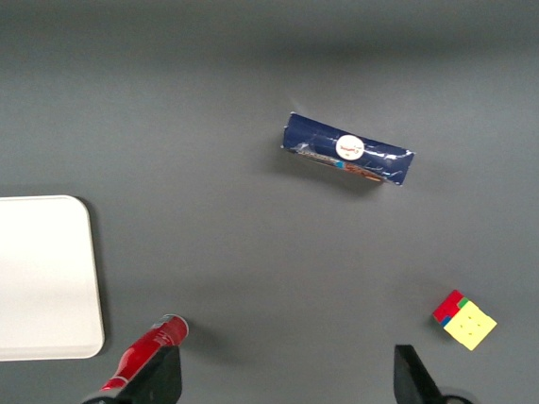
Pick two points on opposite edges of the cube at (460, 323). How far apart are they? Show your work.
Physical span ≈ 5.7 cm
Edges: (451, 335), (476, 305)
Span in the image = sqrt((476 - 451)^2 + (335 - 305)^2) = 39 px
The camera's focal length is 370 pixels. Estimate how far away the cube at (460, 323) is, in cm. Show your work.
Depth = focal length * physical span / span in the image = 370 * 5.7 / 39 = 54.1 cm
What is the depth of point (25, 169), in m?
0.55
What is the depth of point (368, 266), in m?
0.56
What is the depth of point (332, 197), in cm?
54.6
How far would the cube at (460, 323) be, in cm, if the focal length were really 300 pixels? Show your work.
Depth = focal length * physical span / span in the image = 300 * 5.7 / 39 = 43.8 cm
